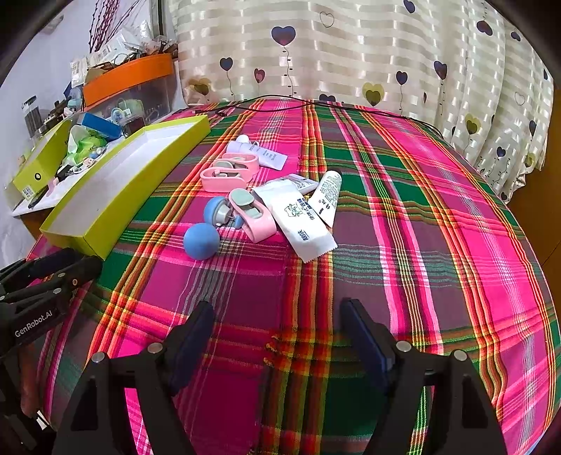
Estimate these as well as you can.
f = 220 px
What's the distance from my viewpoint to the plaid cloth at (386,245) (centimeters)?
15.1
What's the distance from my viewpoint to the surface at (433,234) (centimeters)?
15.8
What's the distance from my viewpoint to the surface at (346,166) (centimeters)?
22.4
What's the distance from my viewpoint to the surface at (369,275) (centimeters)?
13.5
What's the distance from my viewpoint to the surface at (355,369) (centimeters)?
9.6
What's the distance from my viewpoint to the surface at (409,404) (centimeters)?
4.1
